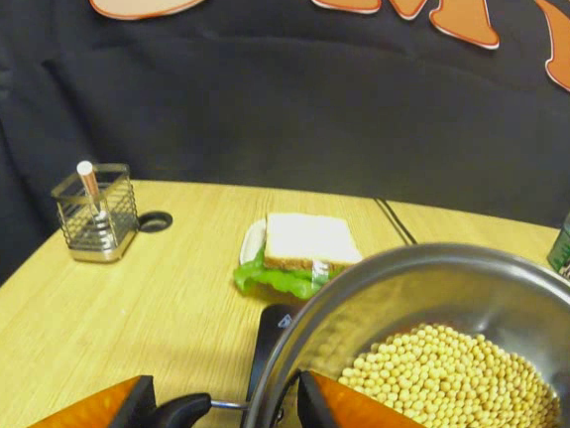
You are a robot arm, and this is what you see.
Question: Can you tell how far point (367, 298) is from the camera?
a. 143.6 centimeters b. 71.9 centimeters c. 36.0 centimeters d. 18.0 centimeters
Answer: d.

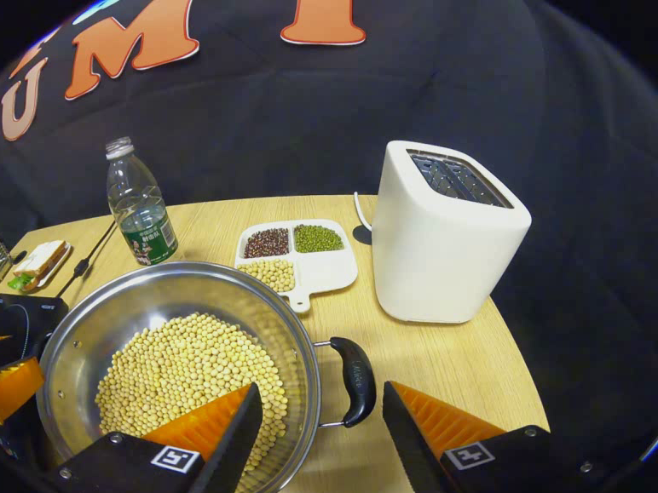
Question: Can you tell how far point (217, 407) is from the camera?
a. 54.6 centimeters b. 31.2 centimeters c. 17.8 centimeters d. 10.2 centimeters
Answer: d.

